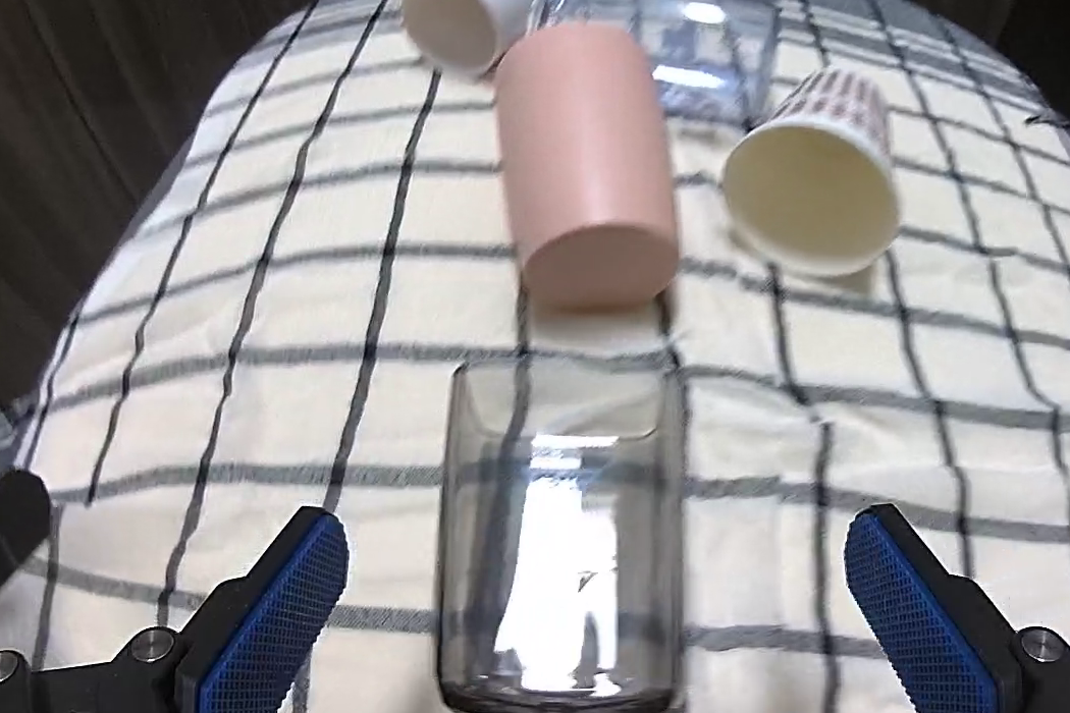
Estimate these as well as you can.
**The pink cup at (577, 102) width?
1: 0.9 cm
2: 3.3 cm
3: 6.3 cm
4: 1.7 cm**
3

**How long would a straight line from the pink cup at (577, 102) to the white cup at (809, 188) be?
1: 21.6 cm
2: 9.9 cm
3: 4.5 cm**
2

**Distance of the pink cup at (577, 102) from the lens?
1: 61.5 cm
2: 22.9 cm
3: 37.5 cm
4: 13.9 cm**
2

